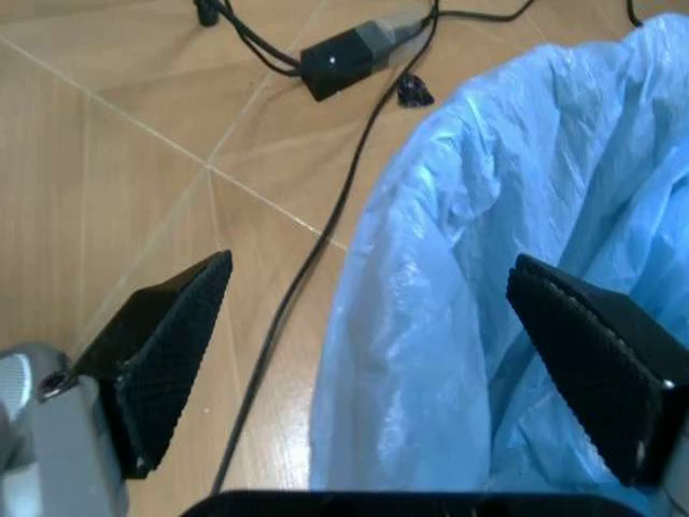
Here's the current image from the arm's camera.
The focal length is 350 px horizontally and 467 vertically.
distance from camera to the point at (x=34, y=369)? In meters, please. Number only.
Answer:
0.277
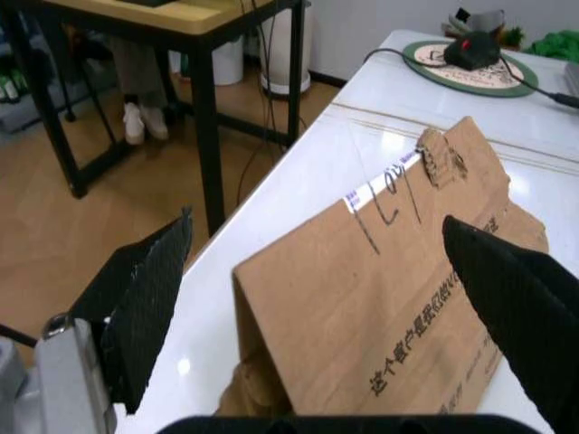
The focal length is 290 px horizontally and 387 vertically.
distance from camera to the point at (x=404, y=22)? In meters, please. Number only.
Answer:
2.016
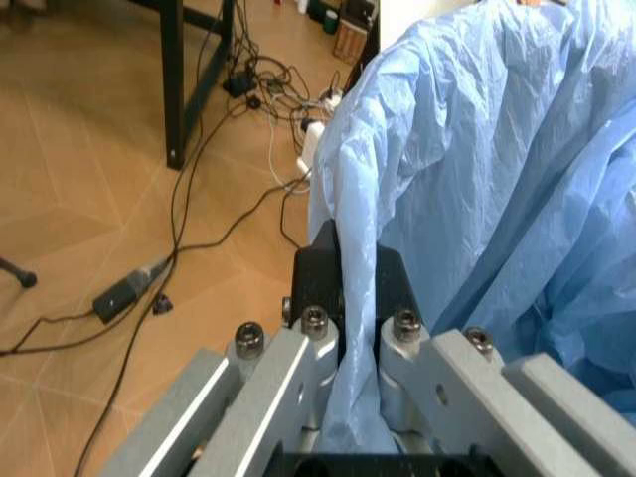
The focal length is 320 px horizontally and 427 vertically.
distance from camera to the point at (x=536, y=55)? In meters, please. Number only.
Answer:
0.129
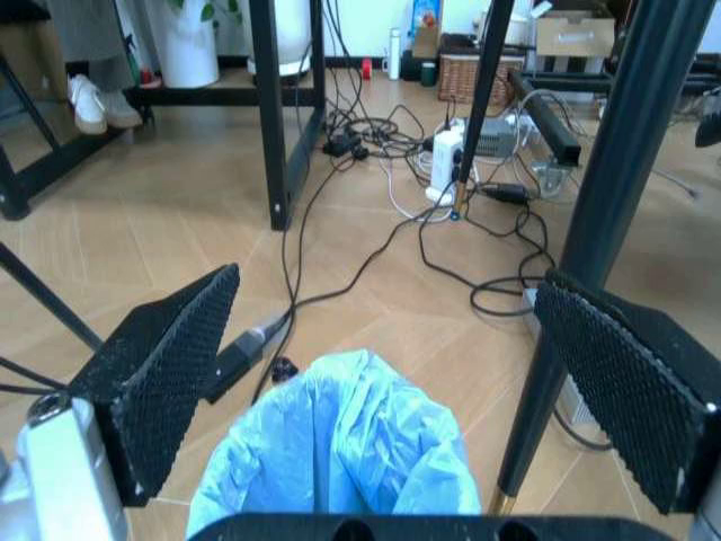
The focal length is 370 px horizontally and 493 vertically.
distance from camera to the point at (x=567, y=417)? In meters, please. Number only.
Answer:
0.653
